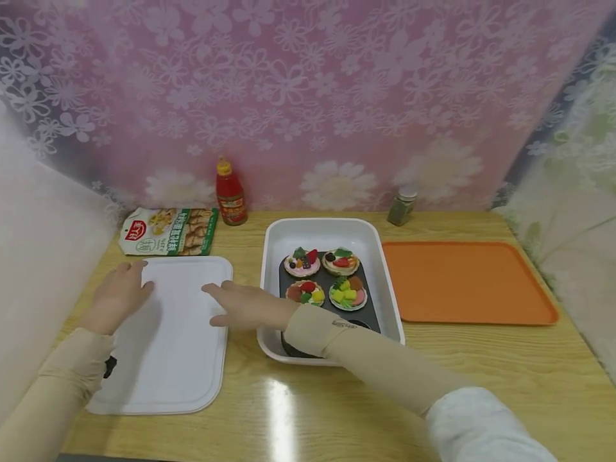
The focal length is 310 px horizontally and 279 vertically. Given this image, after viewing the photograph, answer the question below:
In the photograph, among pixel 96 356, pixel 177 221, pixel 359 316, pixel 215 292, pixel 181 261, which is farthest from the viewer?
pixel 177 221

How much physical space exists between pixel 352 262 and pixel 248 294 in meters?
0.25

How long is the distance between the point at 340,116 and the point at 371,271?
36.0cm

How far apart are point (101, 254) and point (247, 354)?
0.46m

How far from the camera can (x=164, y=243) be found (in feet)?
2.43

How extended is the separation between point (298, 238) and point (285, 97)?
35.6cm

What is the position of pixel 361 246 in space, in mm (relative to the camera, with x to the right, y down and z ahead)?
(124, 40, 748)

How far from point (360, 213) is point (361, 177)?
135 mm

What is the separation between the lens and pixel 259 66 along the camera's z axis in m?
0.52

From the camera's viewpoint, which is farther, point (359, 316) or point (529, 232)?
point (529, 232)

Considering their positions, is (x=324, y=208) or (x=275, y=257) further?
(x=324, y=208)

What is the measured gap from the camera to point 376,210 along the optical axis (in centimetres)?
85.3

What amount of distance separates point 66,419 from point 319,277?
47.0 centimetres

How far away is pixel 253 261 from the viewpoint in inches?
27.66

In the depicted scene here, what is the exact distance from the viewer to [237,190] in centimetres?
71.0

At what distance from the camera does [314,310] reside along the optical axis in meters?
0.43

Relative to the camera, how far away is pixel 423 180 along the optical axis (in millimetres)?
774

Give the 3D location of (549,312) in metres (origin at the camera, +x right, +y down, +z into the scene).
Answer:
(0.461, 0.173, 0.651)

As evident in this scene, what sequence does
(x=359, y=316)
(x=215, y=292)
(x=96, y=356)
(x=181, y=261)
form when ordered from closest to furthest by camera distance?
(x=96, y=356)
(x=215, y=292)
(x=359, y=316)
(x=181, y=261)

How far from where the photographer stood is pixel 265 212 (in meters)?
0.83

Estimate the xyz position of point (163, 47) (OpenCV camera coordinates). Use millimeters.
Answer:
(-228, -325, 468)

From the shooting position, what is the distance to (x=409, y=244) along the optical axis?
2.587 ft

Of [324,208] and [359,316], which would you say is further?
[324,208]
